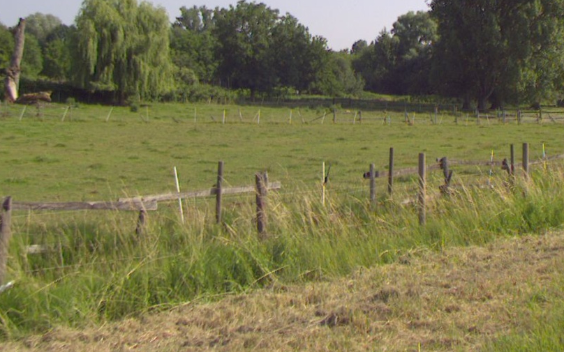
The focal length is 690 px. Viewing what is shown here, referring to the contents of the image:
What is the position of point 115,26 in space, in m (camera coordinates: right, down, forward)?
(-17.65, -15.38, 72.83)

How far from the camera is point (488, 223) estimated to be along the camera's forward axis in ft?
34.6

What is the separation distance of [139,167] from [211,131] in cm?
2236

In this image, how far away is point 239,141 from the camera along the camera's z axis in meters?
42.3

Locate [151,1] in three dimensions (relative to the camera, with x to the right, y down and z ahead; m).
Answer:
(-14.79, -19.10, 77.15)

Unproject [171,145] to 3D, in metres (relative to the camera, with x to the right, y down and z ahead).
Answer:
(-6.15, -1.68, 38.94)

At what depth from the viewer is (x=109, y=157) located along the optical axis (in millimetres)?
31580

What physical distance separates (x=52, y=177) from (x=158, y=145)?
14.9m

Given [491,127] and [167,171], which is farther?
[491,127]

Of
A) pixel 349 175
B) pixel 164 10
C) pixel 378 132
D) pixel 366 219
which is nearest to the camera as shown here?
pixel 366 219

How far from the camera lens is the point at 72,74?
75.2 m

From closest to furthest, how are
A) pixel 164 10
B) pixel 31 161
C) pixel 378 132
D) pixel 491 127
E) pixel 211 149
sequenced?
1. pixel 31 161
2. pixel 211 149
3. pixel 378 132
4. pixel 491 127
5. pixel 164 10

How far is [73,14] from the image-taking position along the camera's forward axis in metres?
74.5

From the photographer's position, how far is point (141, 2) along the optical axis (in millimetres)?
76862

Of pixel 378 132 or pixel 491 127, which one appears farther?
pixel 491 127

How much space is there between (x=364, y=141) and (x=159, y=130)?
14353 millimetres

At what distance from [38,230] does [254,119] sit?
171 feet

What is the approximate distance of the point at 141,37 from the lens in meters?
75.6

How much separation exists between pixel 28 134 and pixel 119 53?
33878 mm

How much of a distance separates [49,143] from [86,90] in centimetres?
4337

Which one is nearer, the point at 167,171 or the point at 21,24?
the point at 167,171

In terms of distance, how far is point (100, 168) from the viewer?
2709 centimetres

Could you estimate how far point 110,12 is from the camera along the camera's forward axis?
7233cm
